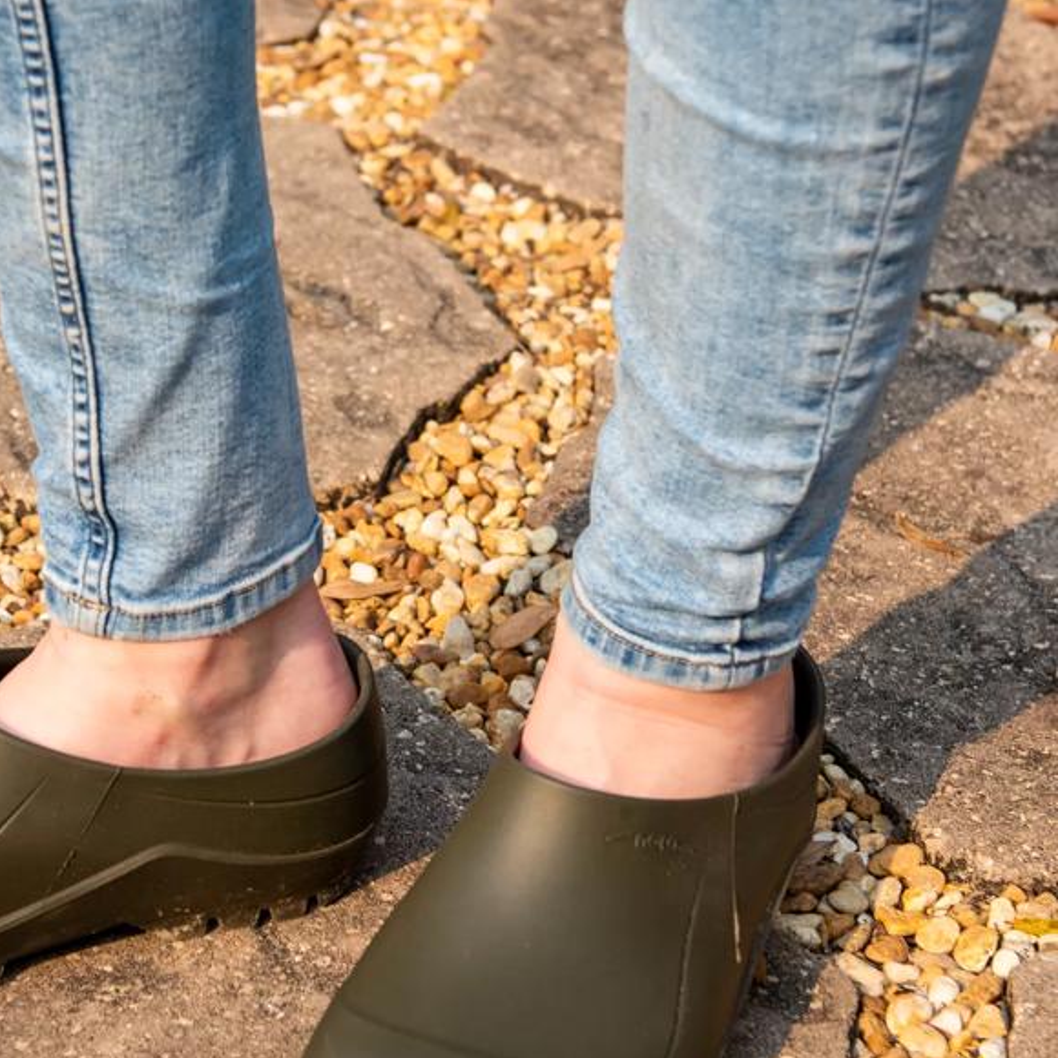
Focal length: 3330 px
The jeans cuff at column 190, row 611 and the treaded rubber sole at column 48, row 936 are 13.5 centimetres apart.
